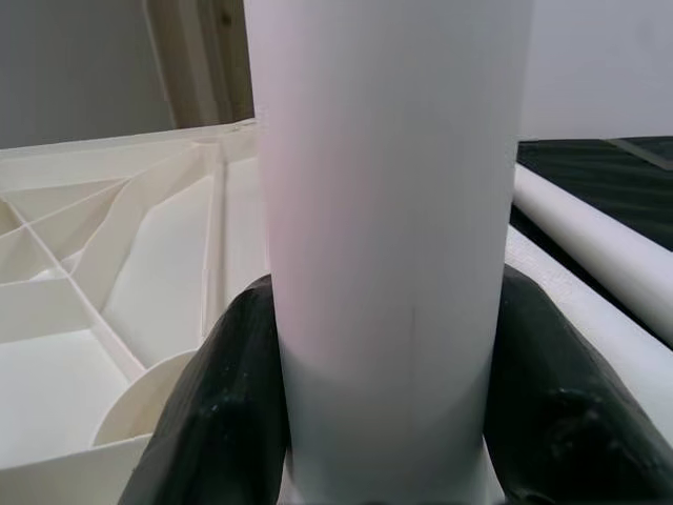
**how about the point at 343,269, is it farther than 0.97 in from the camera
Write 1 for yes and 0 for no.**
1

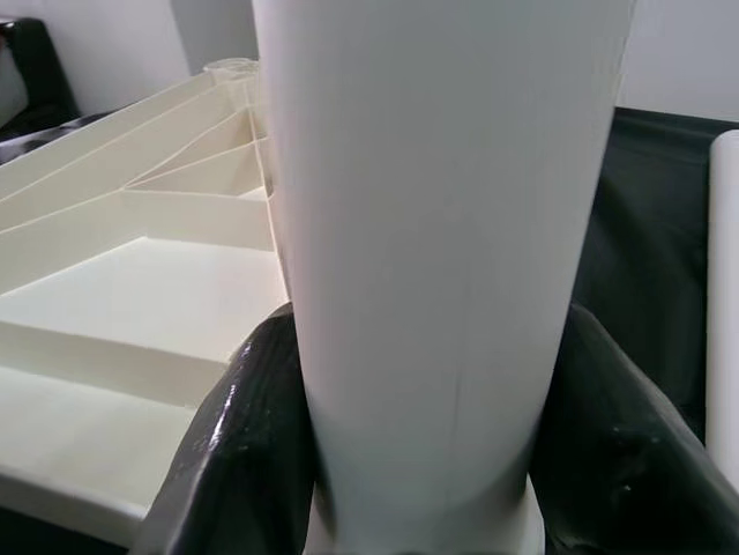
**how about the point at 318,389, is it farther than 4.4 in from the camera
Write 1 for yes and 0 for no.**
0

